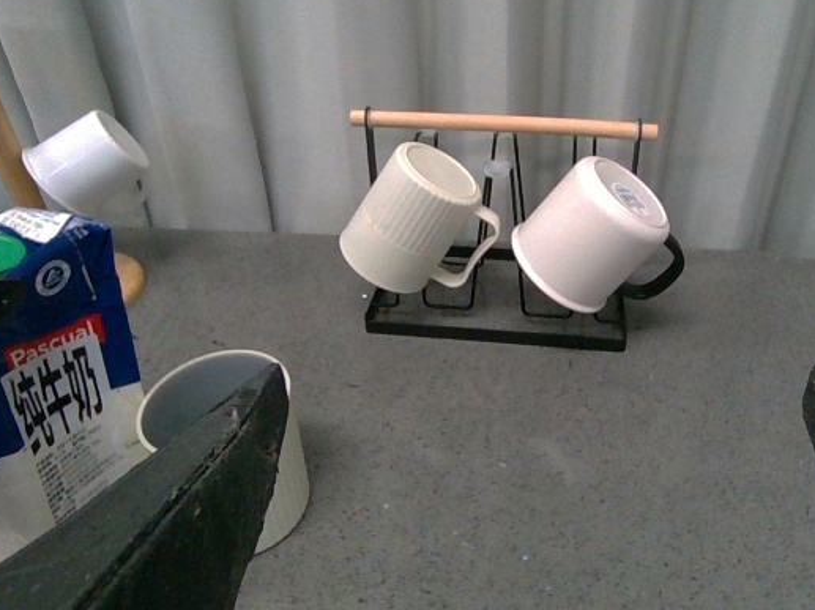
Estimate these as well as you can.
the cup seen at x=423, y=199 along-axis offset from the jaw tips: 335mm
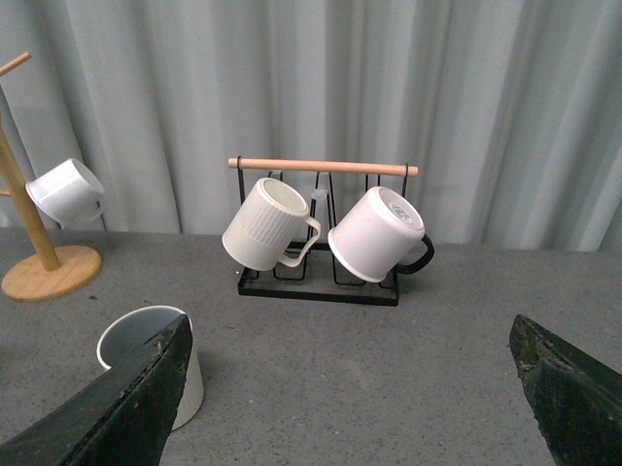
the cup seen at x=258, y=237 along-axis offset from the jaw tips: 336mm
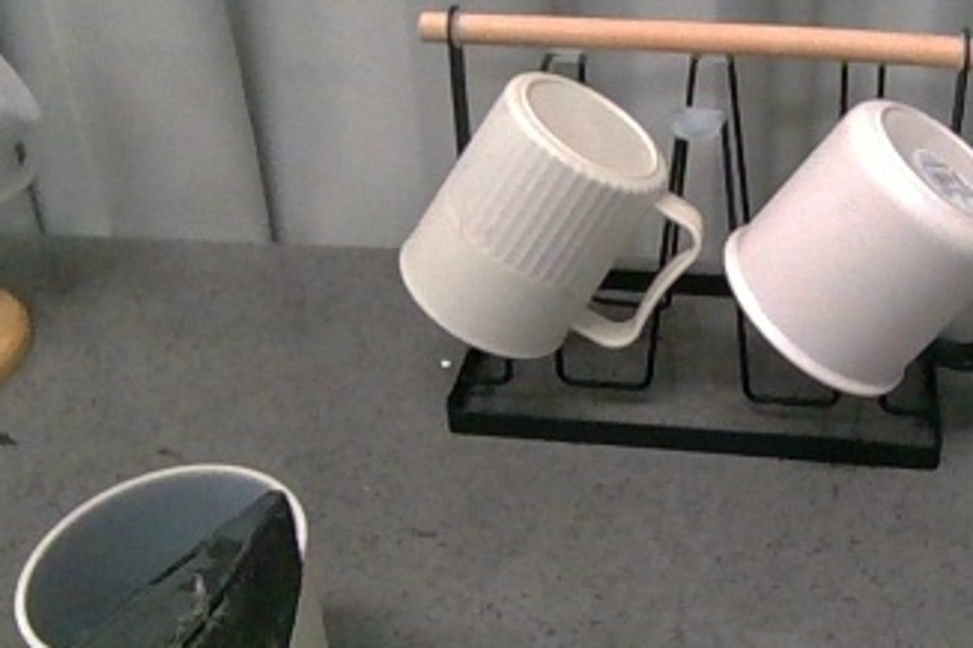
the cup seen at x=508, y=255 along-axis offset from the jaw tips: 336mm
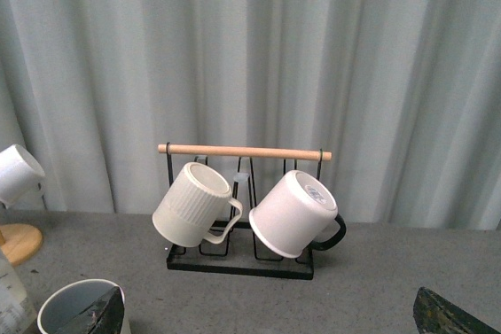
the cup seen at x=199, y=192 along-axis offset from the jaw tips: 335mm
